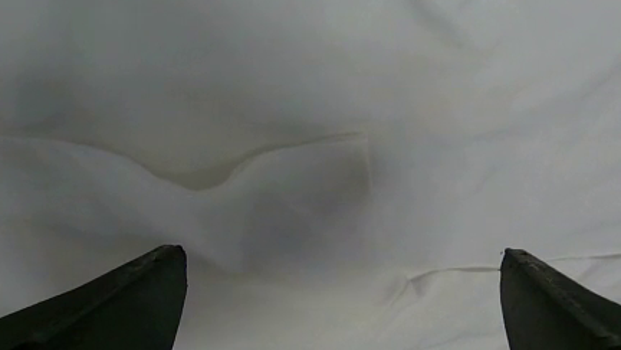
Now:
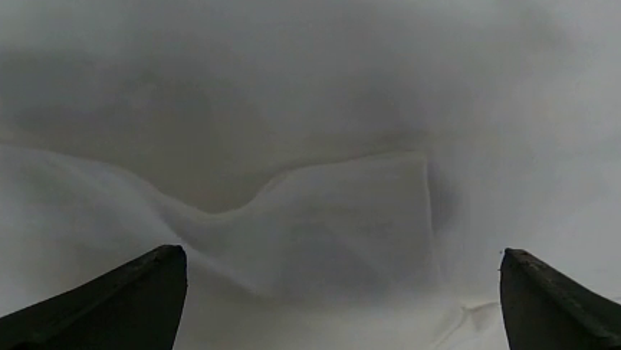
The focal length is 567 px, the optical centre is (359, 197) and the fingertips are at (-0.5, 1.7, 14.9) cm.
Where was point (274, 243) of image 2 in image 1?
[248, 220]
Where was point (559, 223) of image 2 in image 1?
[480, 197]
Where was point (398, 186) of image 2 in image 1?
[346, 166]
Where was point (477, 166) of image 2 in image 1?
[414, 150]
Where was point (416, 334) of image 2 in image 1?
[368, 303]
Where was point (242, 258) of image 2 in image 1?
[220, 233]
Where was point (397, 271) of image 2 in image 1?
[348, 244]
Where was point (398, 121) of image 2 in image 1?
[344, 110]
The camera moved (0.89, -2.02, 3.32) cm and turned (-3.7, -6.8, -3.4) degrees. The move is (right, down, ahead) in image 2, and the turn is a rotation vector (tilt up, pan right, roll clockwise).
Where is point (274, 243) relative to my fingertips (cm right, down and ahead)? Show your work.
Match in image 1: (248, 220)
Lens distortion: small
Corrected for the turn = (248, 220) rotated by (3.7, 6.8, 3.4) degrees = (317, 179)
Parallax in y = 179 - 243 = -64 px
Pixels from centre = 179 - 197 = -18 px
Depth = (focal length · move down - pixels from centre · move ahead) / parallax = (567 · (-2.02) - (-18) · 3.32) / (-64) = (-1145.34 - (-59.76)) / (-64) = -1085.58 / (-64) = 17.0 cm
Right of the camera = (x - centre x) · depth / focal length = (274 - 359) · 17.0 / 567 = -2.5 cm
Down from the camera = (y - centre y) · depth / focal length = (243 - 197) · 17.0 / 567 = 1.4 cm
Offset = (right, down, depth) - fingertips = (-2.5, 1.4, 17.0) - (-0.5, 1.7, 14.9) = (-2.0, -0.3, 2.1) cm
Between the fingers? maybe
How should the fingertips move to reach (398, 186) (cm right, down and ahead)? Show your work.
Match in image 1: (346, 166)
Lens distortion: small
Corrected for the turn = (346, 166) rotated by (3.7, 6.8, 3.4) degrees = (417, 130)
Parallax in y = 130 - 186 = -56 px
Pixels from centre = 130 - 197 = -67 px
Depth = (focal length · move down - pixels from centre · move ahead) / parallax = (567 · (-2.02) - (-67) · 3.32) / (-56) = (-1145.34 - (-222.44)) / (-56) = -922.9 / (-56) = 16.5 cm
Right of the camera = (x - centre x) · depth / focal length = (398 - 359) · 16.5 / 567 = 1.1 cm
Down from the camera = (y - centre y) · depth / focal length = (186 - 197) · 16.5 / 567 = -0.3 cm
Offset = (right, down, depth) - fingertips = (1.1, -0.3, 16.5) - (-0.5, 1.7, 14.9) = (1.6, -2.0, 1.6) cm
Between the fingers? no
